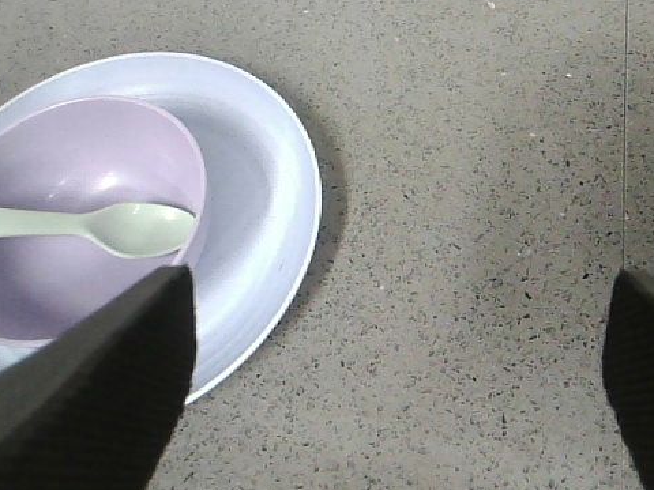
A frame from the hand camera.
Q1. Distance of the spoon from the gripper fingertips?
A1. about 287 mm

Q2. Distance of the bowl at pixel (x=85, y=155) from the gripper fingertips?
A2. about 337 mm

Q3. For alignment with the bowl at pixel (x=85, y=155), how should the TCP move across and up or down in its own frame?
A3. left 188 mm; down 74 mm

